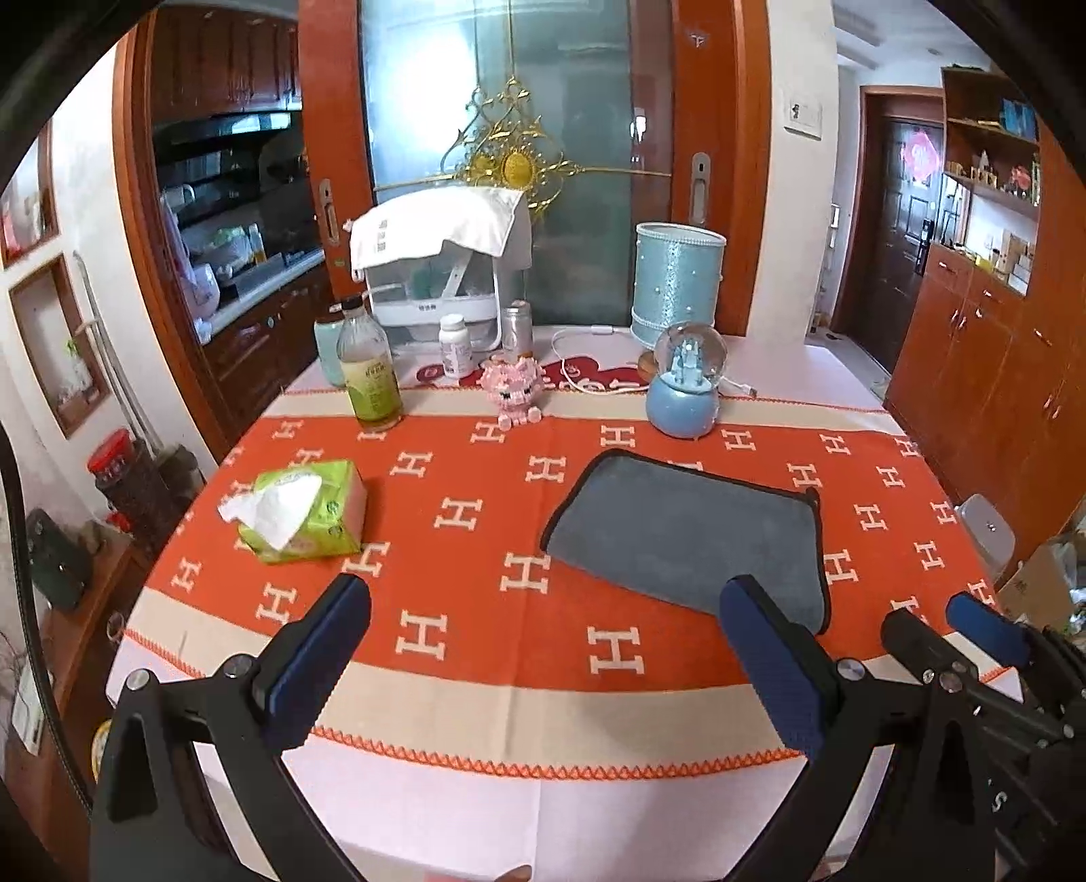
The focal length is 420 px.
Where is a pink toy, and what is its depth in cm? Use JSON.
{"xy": [510, 387], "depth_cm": 54.2}
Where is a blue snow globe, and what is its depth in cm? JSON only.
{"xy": [684, 402], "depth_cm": 50.7}
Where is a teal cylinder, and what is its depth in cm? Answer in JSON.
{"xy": [677, 264], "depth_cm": 50.8}
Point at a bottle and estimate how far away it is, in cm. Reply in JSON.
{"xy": [364, 353], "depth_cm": 49.9}
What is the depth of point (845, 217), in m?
2.091
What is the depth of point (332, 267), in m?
0.804
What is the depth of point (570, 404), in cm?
61.1
